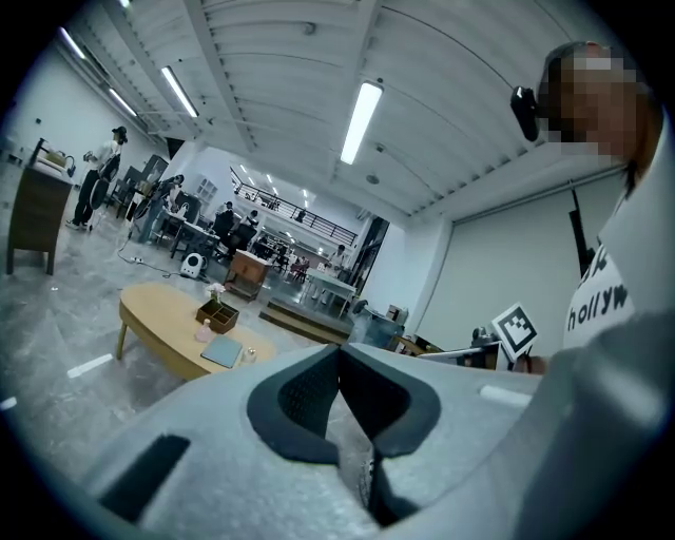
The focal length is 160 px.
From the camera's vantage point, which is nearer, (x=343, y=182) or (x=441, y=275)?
(x=441, y=275)

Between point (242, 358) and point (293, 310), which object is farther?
point (293, 310)

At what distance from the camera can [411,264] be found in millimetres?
2644

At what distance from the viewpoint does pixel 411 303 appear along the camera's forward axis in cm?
220.5

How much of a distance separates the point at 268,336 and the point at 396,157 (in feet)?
9.869

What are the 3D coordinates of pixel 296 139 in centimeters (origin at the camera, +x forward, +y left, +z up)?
(233.8, 72.8, 221.9)

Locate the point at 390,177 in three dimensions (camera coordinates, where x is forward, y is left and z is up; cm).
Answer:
(241.9, -88.9, 147.8)

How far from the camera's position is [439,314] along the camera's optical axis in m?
1.823

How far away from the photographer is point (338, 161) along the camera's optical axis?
2.562 meters

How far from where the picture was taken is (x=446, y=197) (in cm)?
215.8

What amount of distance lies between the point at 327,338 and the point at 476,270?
2.308 metres

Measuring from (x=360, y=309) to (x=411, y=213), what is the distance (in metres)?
2.346

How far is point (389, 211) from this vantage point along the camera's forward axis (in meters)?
3.236

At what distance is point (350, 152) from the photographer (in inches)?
70.87

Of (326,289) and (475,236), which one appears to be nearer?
(475,236)

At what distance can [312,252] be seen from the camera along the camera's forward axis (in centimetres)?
481.2

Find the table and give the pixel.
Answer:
[158,327]

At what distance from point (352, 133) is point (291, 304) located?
293.4 cm
